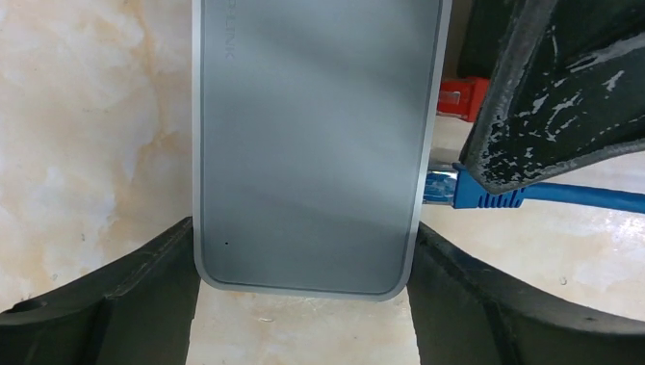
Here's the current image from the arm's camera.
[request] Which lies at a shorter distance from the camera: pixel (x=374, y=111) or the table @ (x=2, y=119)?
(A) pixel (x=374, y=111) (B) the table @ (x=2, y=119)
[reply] A
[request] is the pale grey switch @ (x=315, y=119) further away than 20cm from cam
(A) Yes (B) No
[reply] B
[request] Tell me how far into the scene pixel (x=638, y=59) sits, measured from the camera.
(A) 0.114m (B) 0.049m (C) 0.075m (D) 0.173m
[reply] C
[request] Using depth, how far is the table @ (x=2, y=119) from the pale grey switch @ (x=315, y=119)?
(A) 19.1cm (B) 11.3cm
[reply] B
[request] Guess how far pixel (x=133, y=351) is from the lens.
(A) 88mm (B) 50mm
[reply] A
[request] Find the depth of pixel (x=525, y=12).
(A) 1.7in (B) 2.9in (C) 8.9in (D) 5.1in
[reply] B
